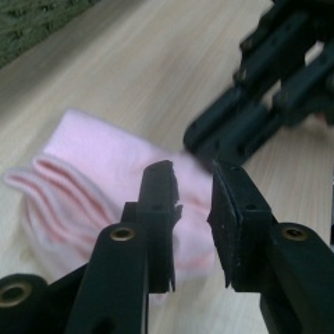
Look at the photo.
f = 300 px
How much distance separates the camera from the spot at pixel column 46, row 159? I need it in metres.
Looks like 0.146 metres.
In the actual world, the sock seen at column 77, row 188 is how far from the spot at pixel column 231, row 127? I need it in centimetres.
It comes to 7.6 centimetres.
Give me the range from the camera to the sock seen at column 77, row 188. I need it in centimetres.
Close to 13.6 centimetres.
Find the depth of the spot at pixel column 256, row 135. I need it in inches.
Close to 5.5 inches.
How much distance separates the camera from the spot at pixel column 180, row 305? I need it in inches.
Around 5.5 inches.
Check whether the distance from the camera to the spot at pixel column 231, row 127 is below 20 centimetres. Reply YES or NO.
YES
